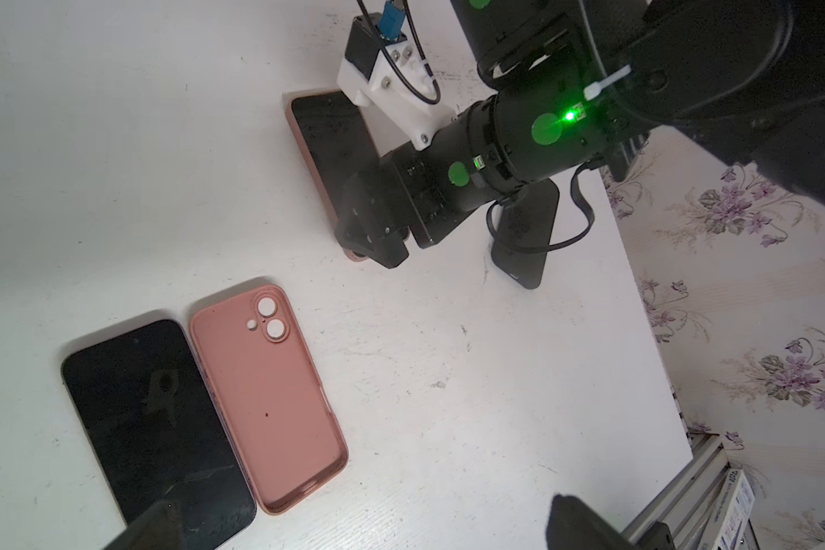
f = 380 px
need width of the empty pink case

approx. 8cm

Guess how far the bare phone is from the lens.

approx. 25cm

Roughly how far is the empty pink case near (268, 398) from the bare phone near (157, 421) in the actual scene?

approx. 7cm

